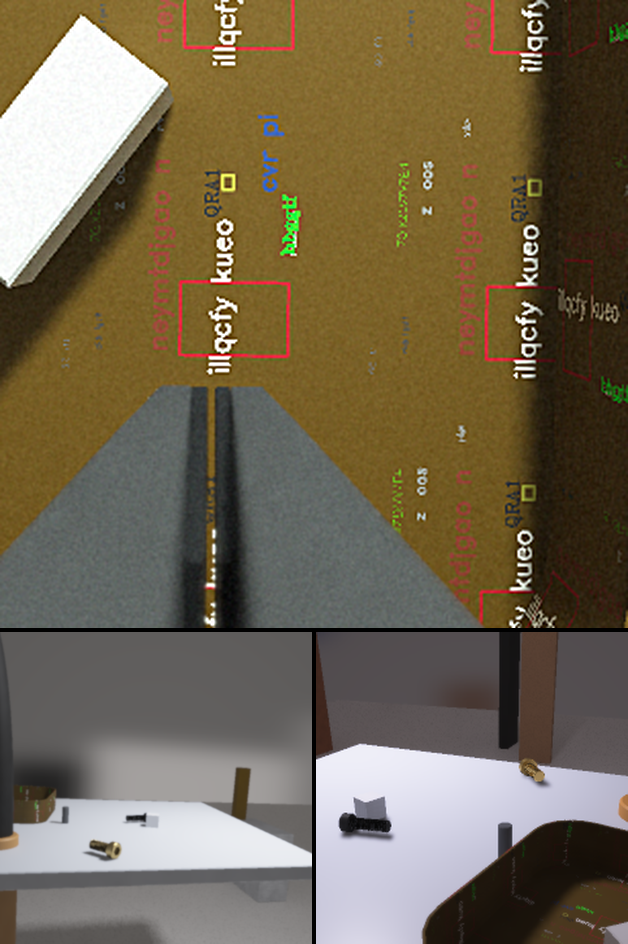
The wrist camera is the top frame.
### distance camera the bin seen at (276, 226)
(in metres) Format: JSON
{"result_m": 0.276}

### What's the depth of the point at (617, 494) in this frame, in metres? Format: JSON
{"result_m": 0.244}

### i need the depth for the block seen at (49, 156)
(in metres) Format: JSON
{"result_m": 0.236}

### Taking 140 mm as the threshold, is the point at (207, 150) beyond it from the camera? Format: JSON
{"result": true}

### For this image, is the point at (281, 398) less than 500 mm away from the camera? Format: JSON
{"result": true}

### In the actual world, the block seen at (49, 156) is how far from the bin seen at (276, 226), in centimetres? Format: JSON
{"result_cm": 6.7}

